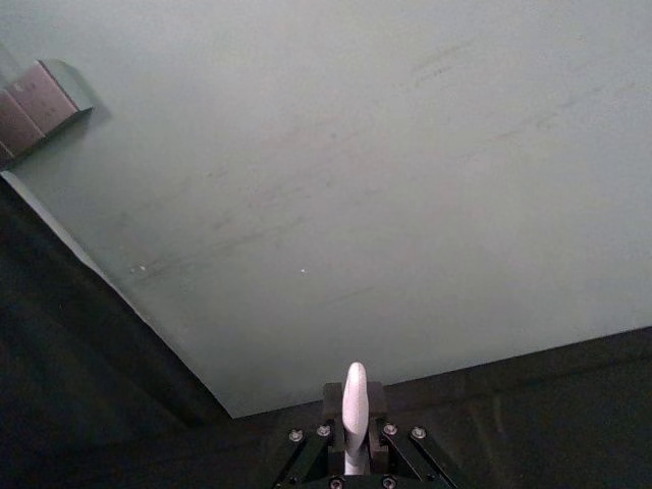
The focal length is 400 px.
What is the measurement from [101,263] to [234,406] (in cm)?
49.7

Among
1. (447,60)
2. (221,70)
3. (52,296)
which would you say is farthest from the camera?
(52,296)

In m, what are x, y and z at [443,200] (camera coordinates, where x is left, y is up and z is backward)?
(-0.201, 0.077, -0.680)

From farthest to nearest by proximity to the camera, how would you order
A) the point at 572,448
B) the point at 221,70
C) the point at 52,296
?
the point at 52,296 > the point at 221,70 > the point at 572,448

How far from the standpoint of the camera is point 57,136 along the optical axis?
72.0 cm

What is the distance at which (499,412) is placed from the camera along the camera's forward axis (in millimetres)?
397

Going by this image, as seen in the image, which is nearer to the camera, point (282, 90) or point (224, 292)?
point (282, 90)

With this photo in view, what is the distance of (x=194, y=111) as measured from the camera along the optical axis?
666 millimetres

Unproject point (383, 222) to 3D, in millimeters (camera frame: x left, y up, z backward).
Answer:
(-104, 41, -718)

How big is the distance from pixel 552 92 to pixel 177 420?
3.349ft

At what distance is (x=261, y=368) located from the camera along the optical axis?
0.963 meters

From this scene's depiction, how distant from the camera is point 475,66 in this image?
572mm

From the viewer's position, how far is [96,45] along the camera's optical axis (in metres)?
0.631

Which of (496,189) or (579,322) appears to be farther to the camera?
(579,322)

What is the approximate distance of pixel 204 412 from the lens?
0.992 meters

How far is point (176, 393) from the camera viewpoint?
0.949 metres

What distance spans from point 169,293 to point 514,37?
2.617 ft

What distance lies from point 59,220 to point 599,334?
1110mm

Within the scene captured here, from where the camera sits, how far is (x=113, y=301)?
0.864 metres

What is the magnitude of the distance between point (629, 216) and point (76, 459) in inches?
40.56

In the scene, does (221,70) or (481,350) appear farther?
(481,350)

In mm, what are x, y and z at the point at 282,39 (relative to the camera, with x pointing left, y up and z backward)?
(63, 305, -591)

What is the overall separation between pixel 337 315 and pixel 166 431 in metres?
0.515
